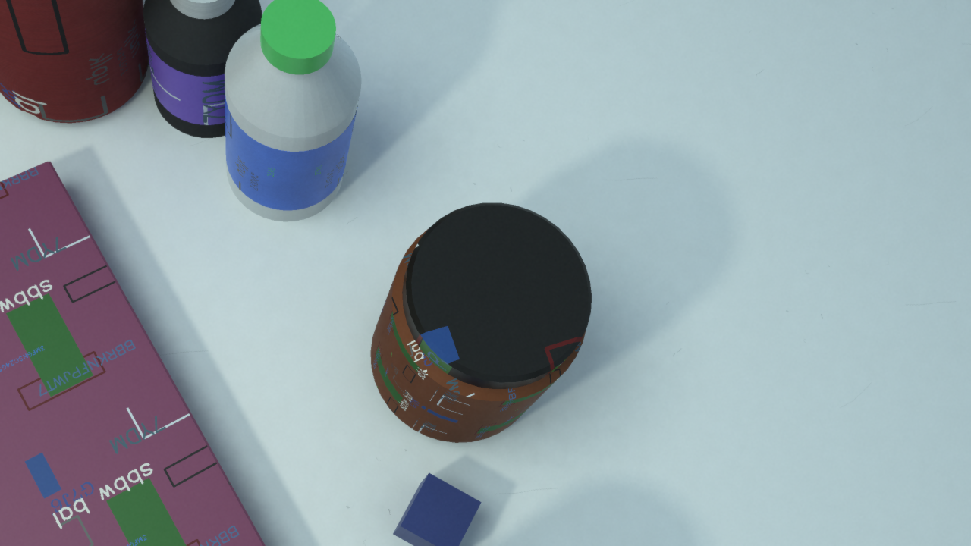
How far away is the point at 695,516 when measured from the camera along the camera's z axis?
58.6 cm

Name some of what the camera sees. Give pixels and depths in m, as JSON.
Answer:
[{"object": "jar", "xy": [479, 321], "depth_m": 0.480}]

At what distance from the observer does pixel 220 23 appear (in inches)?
20.64

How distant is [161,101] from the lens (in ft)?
1.915

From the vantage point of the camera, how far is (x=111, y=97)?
57.8cm

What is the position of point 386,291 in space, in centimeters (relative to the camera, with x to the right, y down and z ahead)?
(-5.0, 0.9, 59.4)

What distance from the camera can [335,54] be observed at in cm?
50.0

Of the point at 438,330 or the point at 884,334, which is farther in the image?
the point at 884,334

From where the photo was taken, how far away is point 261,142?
517 millimetres

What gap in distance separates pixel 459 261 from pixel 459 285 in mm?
11

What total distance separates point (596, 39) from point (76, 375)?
33.4cm

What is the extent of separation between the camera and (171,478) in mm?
514

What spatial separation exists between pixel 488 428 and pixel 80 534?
18.2 cm

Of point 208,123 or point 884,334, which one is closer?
point 208,123

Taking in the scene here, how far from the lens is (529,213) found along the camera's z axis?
0.500 metres

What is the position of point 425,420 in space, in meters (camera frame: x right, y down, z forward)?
(-0.027, 0.068, 0.543)

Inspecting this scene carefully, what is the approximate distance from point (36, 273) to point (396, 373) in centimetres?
16.9

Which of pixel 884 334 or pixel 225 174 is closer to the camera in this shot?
pixel 225 174
